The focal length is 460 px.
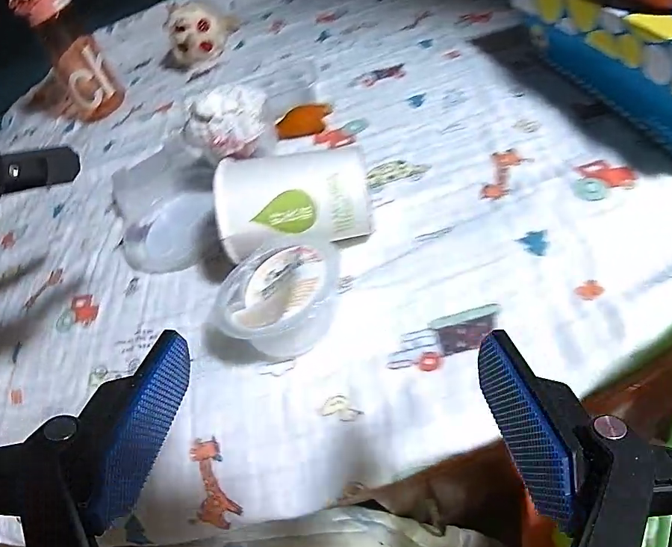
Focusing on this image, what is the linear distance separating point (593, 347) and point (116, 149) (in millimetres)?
490

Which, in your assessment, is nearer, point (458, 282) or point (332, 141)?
point (458, 282)

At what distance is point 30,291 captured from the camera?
1.135 feet

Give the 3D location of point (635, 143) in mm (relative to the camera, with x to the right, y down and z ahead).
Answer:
(205, -82, 255)

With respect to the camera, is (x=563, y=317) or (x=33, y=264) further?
(x=33, y=264)

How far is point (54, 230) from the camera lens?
397 millimetres

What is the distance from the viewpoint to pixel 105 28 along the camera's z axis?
0.652 meters

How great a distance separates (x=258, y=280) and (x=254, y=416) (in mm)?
74

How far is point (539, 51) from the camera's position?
1.115 ft

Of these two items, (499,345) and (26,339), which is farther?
(26,339)

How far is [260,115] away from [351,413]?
0.216 meters

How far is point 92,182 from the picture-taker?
0.432 metres

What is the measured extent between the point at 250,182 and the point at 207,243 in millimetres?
93

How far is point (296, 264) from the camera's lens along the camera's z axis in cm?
23.2

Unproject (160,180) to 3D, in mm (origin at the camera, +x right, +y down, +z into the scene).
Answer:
(-161, -82, 391)

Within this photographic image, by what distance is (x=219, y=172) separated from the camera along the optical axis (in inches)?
9.81

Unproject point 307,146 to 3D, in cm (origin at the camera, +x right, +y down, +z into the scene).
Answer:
(-2.3, -10.3, 36.2)

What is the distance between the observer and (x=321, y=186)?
24.4 centimetres

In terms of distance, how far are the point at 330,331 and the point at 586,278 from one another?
13.7 cm

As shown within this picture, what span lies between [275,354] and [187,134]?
6.77 inches

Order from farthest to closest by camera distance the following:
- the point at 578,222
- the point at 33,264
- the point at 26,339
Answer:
1. the point at 33,264
2. the point at 26,339
3. the point at 578,222

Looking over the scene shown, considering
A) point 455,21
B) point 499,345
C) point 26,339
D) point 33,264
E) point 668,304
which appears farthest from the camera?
point 455,21

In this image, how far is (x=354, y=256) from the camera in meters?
0.273
